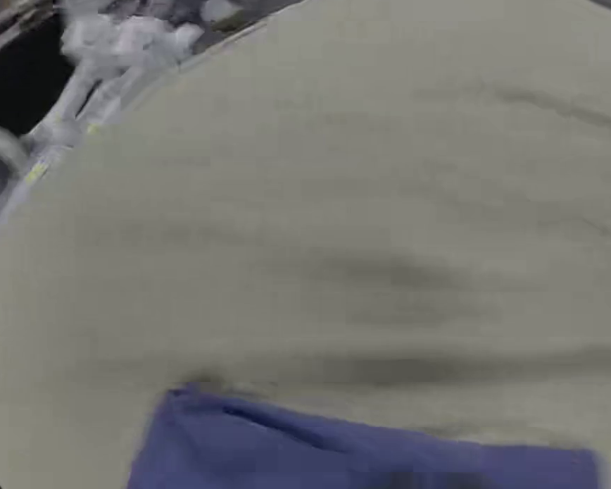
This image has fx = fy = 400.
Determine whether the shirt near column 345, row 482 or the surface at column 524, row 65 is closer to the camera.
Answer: It's the shirt near column 345, row 482.
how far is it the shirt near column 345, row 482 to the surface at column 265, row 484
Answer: The distance is about 34 mm.
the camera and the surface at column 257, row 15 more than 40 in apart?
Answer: yep
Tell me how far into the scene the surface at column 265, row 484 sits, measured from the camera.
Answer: Approximately 150 mm.
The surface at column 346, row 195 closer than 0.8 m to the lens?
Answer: yep
